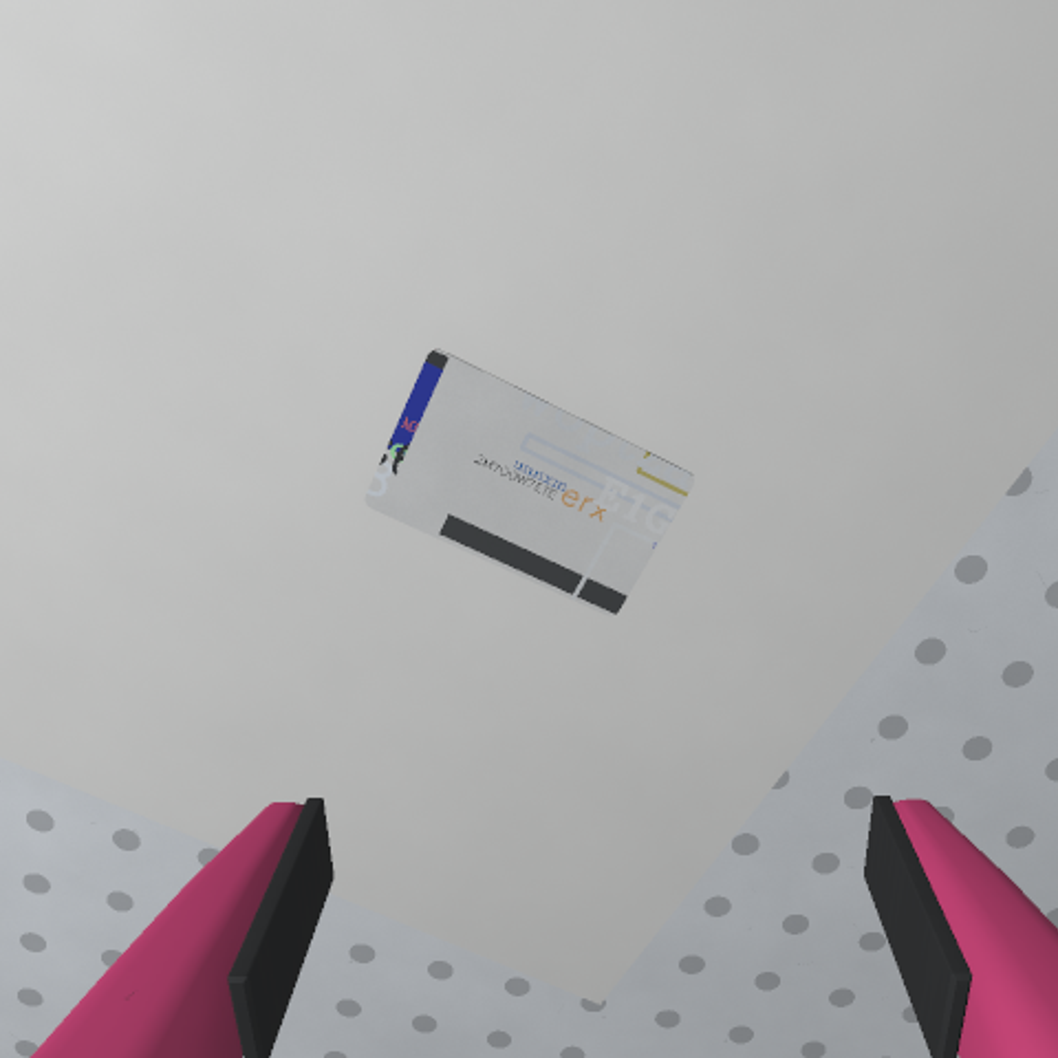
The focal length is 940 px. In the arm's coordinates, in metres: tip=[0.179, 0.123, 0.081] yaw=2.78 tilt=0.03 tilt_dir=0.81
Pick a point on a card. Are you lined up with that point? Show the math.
Card: pixel (525, 486)
Where the gripper would land: (602, 459)
Gap right in the picture ≈ -0.022 m
Gap up in the picture ≈ -0.008 m
Picture right, in the arm's axes = (cos(yaw), sin(yaw)) = (cos(2.78), sin(2.78)) = (-0.935, 0.354)
Picture up, in the arm's axes = (-sin(yaw), cos(yaw)) = (-0.354, -0.935)
Move = gap right × picture right + gap up × picture up = -0.022 × (-0.935, 0.354) + (-0.008) × (-0.354, -0.935) = (0.023, 0.000) m
Goal = tip + move = (0.179, 0.123) + (0.023, 0.000) = (0.202, 0.123) m
Distance to move = √(0.023² + 0.000²) = 0.023 m
Lined up (within 0.02 m)? 0.023 ≥ 0.02, so no
